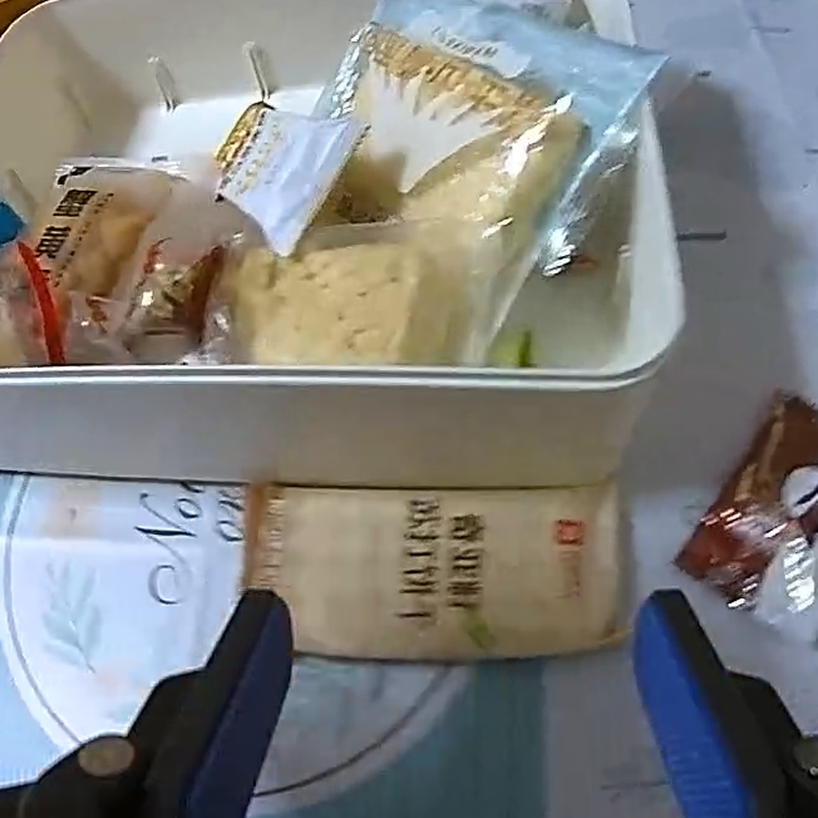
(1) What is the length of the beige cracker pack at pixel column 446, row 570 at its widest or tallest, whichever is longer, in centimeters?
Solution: 12.7
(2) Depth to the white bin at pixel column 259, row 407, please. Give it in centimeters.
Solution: 20.9
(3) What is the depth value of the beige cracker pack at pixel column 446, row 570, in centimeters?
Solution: 24.0
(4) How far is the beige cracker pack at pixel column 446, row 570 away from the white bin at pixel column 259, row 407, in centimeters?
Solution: 7.9
